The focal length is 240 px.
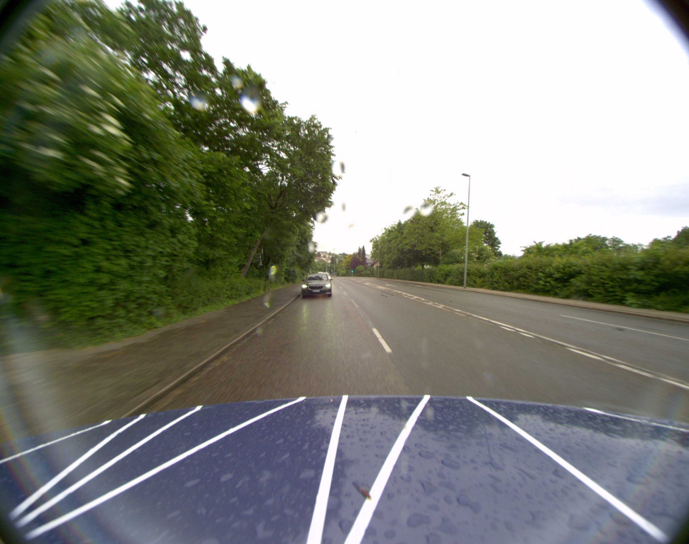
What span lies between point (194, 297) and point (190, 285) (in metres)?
0.44

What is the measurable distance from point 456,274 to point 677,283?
55.0 feet

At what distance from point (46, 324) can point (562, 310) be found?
16.4m

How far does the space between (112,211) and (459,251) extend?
3250 centimetres

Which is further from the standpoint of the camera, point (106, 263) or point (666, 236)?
point (666, 236)

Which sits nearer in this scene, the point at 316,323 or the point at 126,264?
the point at 126,264

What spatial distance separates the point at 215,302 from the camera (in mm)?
9044

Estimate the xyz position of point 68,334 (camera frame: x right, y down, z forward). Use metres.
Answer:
(-4.84, 1.05, 4.21)

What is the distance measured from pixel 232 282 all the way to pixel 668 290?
18.9m

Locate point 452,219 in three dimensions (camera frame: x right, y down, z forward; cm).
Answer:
(1377, -711, 3113)

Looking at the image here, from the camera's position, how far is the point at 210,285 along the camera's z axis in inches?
329

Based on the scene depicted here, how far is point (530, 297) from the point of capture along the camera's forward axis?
15.4 meters

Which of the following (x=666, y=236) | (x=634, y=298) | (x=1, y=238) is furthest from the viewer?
(x=666, y=236)

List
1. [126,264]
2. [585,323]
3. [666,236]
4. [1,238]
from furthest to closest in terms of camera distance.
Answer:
[666,236], [585,323], [126,264], [1,238]

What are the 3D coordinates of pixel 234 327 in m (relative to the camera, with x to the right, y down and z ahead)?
(-3.22, 1.53, 7.02)

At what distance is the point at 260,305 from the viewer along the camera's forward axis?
11.5 m

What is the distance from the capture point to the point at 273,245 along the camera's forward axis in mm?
18843

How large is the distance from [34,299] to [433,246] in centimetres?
3675

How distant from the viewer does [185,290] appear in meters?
7.48

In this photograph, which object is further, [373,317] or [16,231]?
[373,317]

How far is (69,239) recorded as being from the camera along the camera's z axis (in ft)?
12.5

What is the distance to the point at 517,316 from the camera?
8.67 m

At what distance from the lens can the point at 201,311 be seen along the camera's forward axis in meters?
8.15
